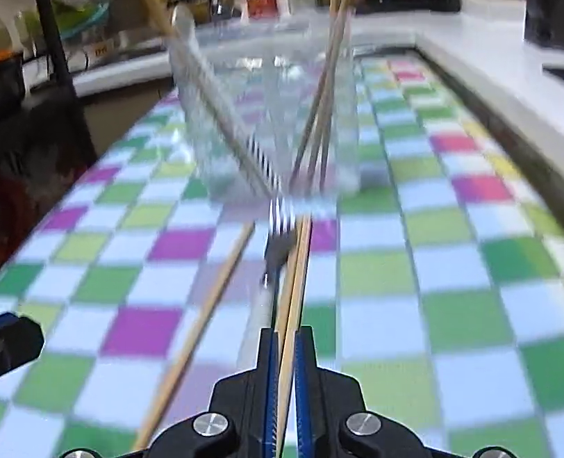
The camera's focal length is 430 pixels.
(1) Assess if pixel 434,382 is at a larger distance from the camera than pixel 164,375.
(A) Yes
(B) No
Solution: B
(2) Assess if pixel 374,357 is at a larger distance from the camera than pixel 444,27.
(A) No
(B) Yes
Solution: A
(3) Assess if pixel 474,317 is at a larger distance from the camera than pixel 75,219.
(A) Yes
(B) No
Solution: B
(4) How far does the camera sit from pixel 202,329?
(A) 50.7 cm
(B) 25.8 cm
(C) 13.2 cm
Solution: B
